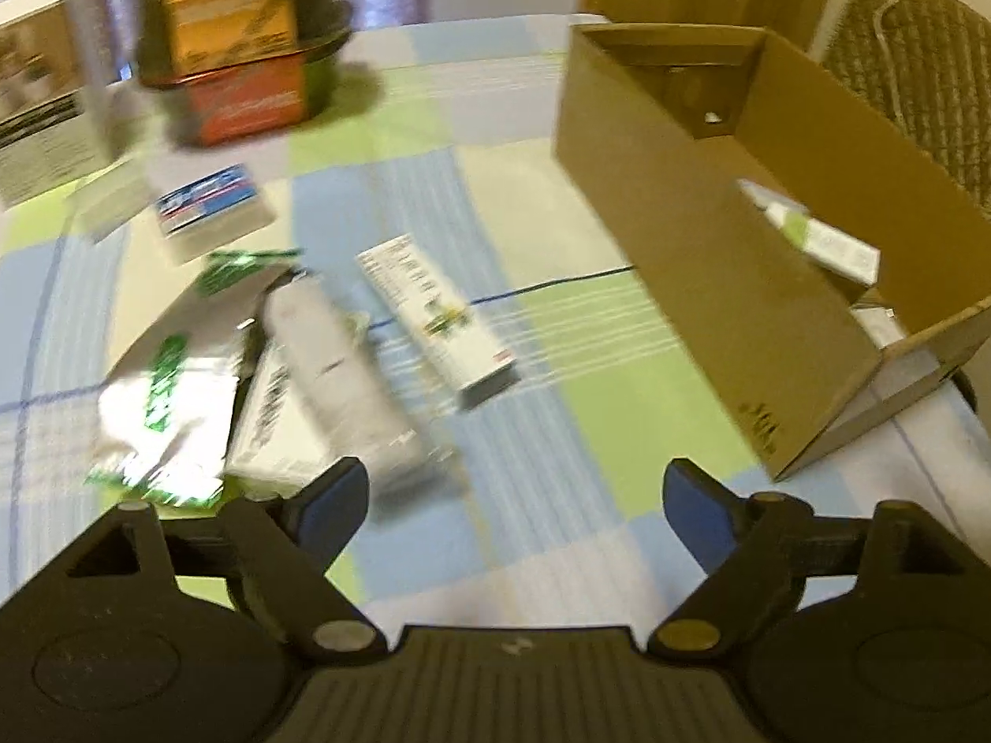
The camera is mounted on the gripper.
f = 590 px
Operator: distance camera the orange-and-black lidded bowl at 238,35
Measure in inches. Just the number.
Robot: 15.5
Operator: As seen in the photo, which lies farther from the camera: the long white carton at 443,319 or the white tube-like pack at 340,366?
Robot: long white carton
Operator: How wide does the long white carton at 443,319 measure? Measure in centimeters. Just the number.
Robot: 4.2
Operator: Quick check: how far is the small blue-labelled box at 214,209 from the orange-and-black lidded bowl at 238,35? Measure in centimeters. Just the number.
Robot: 14.8
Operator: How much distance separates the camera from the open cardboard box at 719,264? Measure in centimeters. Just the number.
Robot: 32.4
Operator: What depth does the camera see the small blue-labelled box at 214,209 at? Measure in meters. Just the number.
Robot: 0.385
